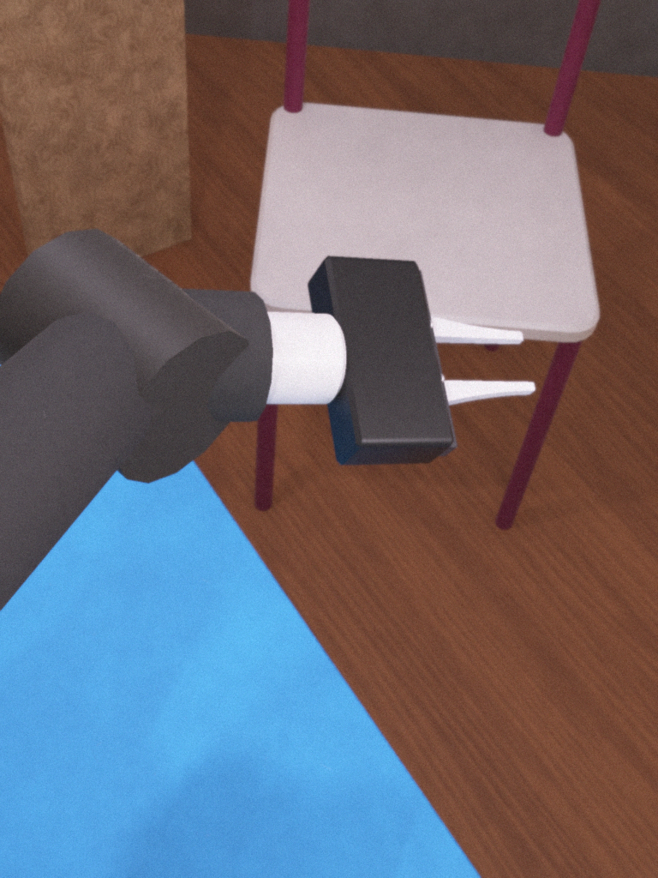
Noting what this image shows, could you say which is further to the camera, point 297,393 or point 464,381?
point 464,381

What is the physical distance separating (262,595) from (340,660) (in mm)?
731

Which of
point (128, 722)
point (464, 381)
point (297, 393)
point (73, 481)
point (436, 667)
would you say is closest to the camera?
point (73, 481)

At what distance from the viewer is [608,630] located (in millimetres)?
1600

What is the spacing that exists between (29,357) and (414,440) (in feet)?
0.70

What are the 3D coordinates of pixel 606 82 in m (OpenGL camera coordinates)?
(0.635, 0.815, -2.477)

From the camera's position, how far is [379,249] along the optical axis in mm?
1393

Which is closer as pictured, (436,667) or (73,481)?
(73,481)

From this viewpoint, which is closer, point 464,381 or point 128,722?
point 464,381

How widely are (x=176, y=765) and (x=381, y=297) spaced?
0.36 m

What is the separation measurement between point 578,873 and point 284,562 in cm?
59.0

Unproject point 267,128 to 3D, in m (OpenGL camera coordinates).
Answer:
(-0.129, 0.654, -2.278)

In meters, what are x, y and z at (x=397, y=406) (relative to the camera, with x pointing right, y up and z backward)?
(0.037, 0.017, -0.588)

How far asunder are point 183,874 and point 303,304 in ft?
2.52

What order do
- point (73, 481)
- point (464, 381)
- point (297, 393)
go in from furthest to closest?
point (464, 381) → point (297, 393) → point (73, 481)

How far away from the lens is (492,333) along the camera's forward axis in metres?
0.65

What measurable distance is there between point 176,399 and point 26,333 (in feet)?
0.27

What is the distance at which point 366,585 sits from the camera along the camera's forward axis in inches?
63.64

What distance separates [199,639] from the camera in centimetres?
80.9

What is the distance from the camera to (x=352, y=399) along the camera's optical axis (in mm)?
581

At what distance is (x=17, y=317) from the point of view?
53.3 cm

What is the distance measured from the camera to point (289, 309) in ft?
4.35

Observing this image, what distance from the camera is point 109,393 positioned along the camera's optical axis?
0.48 metres
